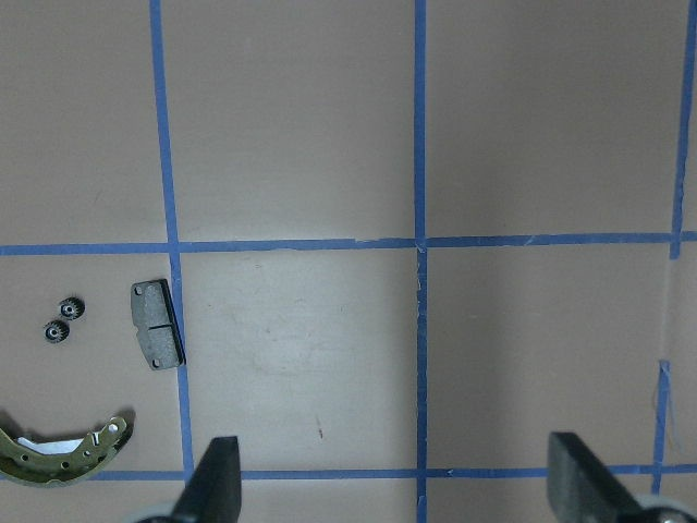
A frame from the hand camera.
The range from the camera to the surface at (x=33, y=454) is 50.4 cm.
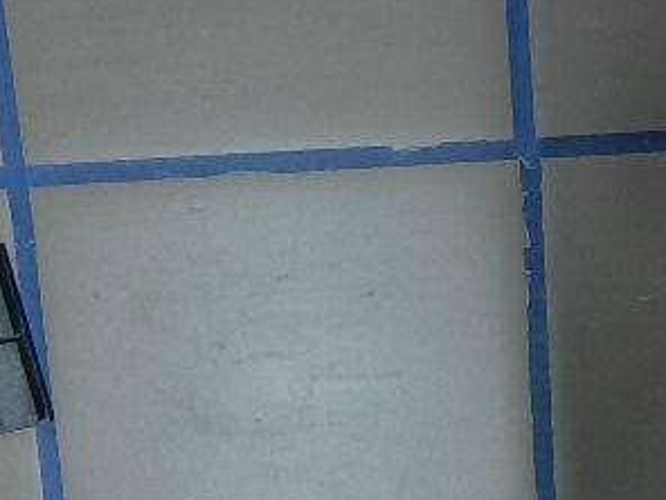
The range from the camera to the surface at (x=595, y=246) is 48.3 cm.
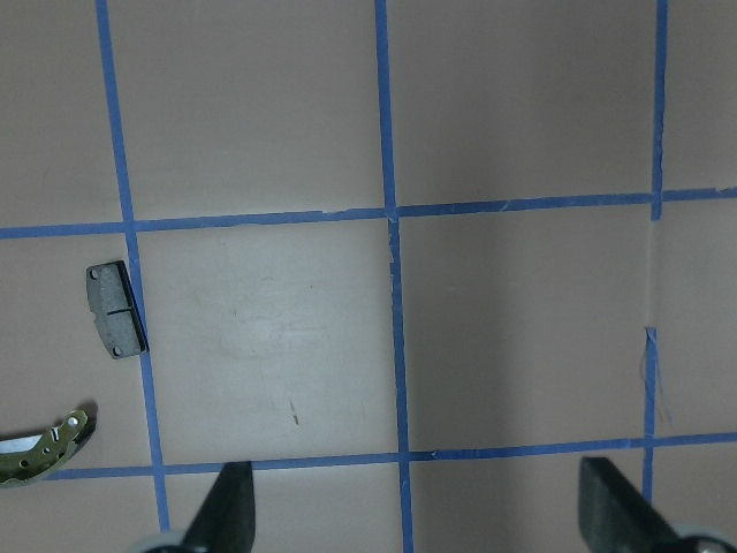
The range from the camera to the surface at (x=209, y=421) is 51.8 cm.
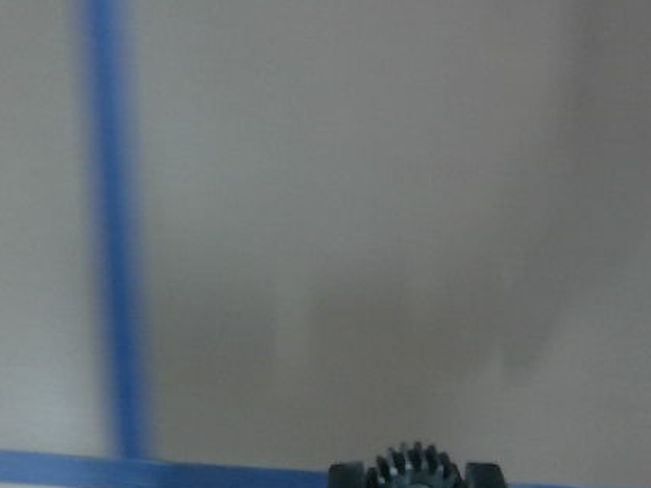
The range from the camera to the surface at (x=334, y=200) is 18.8 cm.
